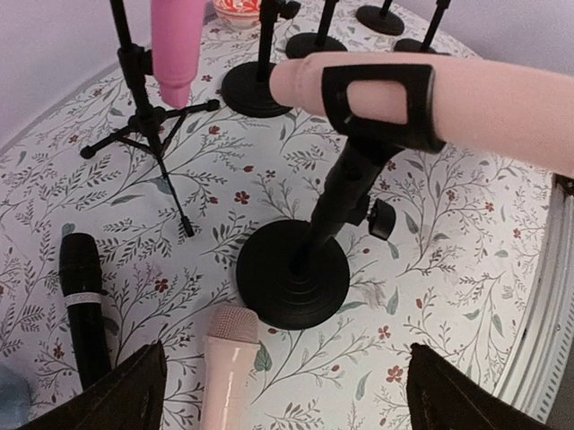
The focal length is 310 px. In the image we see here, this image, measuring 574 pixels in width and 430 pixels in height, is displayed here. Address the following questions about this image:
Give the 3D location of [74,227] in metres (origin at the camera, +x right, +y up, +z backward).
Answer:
(-0.239, -0.018, -0.293)

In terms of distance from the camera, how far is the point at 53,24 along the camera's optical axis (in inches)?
11.63

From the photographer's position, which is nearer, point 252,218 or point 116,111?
point 252,218

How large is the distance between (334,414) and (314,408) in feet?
0.067

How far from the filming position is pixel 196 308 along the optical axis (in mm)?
276

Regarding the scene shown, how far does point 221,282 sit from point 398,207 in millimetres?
224

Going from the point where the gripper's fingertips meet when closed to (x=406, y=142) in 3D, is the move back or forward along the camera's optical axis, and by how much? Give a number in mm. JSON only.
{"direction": "forward", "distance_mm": 27}

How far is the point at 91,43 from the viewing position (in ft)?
1.224

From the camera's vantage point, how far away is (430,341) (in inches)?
11.20

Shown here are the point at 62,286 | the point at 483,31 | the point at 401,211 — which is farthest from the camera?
the point at 483,31

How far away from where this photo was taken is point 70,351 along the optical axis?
0.233 meters

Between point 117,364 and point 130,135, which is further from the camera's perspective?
point 130,135

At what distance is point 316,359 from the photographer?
0.876 feet

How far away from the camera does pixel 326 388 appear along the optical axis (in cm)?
25.5

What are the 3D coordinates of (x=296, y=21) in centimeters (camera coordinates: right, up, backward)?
(2.4, 37.5, -52.8)

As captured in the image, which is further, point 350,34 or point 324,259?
point 350,34

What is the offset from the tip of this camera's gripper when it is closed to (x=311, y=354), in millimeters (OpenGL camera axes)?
(26, -85, -175)

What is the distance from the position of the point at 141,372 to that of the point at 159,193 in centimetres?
27.6

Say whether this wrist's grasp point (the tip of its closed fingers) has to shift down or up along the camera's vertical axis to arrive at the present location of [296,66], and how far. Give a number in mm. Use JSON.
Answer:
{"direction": "up", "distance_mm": 126}

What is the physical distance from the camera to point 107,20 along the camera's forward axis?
1.198ft

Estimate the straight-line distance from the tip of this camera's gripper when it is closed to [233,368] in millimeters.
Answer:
154

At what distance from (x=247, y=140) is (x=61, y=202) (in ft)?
0.808

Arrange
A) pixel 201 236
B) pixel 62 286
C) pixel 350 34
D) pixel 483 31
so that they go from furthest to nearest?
pixel 483 31 > pixel 350 34 > pixel 201 236 > pixel 62 286

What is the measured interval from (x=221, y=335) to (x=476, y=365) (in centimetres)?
28.8

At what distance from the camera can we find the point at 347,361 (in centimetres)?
26.9

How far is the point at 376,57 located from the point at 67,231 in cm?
34.6

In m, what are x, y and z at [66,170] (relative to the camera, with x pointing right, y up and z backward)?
(-0.279, 0.052, -0.322)
